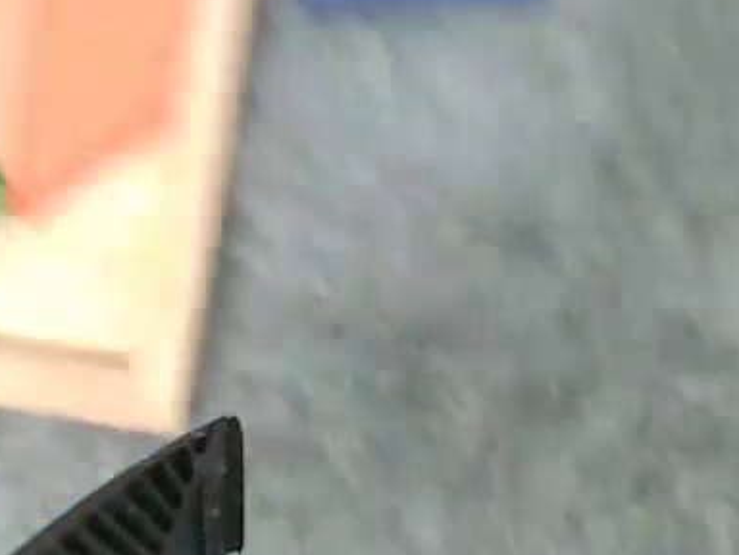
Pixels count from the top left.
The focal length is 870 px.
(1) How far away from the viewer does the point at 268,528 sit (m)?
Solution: 0.179 m
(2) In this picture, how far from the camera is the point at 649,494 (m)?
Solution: 0.194 m
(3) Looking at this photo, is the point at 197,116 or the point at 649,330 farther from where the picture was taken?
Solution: the point at 649,330
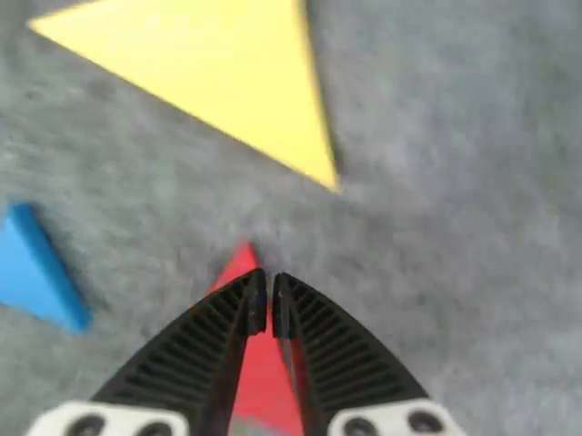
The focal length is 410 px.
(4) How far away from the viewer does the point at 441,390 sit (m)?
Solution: 0.186 m
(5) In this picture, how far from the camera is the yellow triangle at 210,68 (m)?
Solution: 0.121 m
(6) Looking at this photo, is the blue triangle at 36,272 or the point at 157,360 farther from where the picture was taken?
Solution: the blue triangle at 36,272
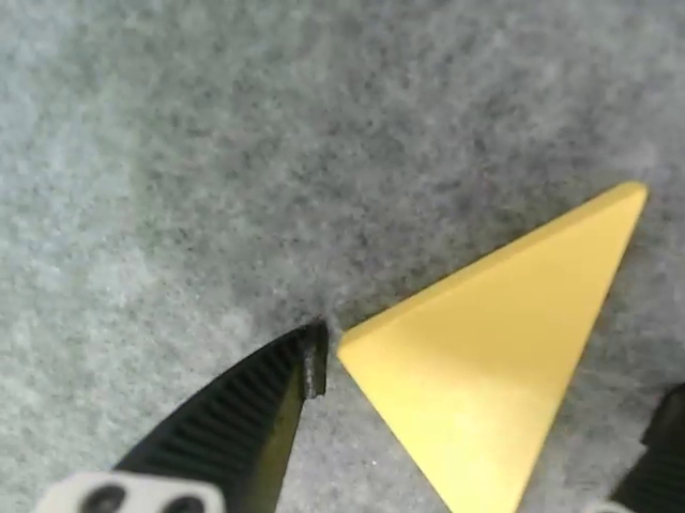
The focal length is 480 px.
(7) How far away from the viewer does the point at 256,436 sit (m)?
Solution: 0.088 m
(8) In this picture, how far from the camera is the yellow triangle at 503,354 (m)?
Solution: 0.106 m
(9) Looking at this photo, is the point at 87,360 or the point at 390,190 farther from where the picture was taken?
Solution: the point at 87,360
